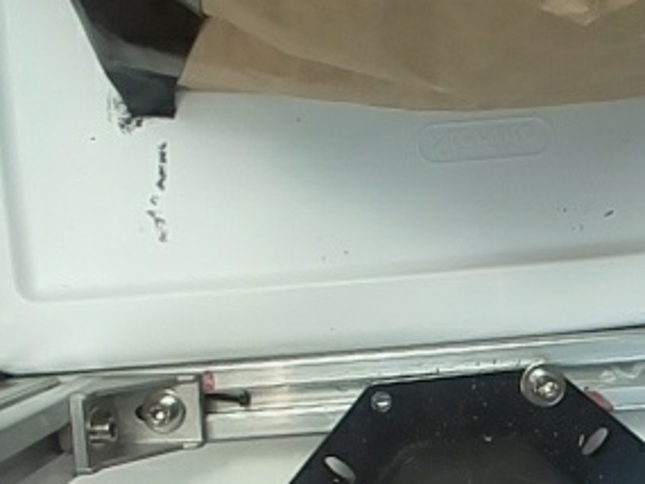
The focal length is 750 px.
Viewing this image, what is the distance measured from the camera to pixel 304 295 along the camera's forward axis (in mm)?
287

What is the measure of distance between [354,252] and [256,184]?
0.151 feet

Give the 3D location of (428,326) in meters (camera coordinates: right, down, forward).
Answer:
(0.040, 0.032, 0.280)

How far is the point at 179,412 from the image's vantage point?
0.922 feet

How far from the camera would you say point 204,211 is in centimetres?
29.6

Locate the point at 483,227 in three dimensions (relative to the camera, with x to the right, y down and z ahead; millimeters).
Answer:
(61, -6, 282)

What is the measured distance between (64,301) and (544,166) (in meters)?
0.19

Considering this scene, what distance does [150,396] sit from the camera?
282 mm

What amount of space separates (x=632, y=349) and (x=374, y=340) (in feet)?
0.32

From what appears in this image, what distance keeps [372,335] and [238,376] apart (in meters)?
0.05

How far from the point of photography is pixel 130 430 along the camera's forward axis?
0.28m

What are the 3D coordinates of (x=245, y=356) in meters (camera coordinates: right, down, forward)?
(-0.030, 0.044, 0.289)

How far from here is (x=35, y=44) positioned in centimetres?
31.0

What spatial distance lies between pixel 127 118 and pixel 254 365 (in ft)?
0.36

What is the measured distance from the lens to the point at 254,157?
0.29 meters

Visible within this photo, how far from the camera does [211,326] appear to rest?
28.8 centimetres

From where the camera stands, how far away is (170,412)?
281mm

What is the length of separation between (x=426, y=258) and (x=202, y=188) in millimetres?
91
